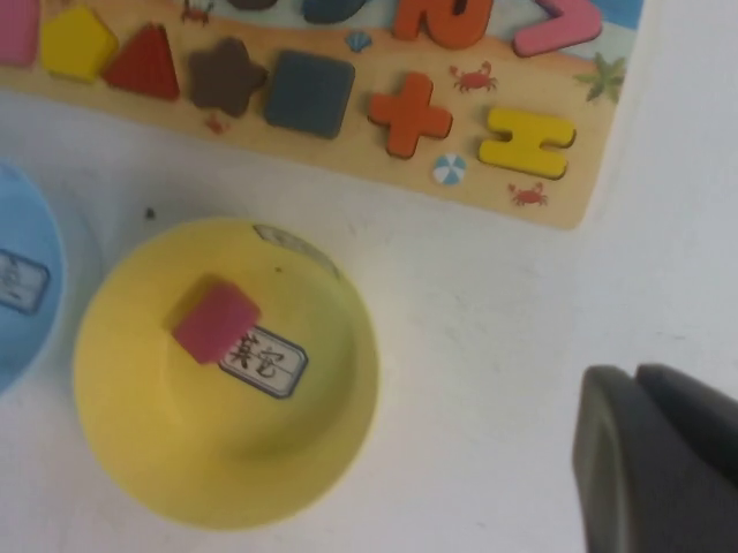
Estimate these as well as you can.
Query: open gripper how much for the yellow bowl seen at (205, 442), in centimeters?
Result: roughly 11.6 cm
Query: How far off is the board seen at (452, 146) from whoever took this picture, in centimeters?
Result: roughly 28.9 cm
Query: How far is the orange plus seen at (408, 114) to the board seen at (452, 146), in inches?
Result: roughly 0.9 in
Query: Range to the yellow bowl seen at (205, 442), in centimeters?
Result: roughly 30.6 cm
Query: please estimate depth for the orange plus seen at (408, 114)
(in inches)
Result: roughly 11.3 in
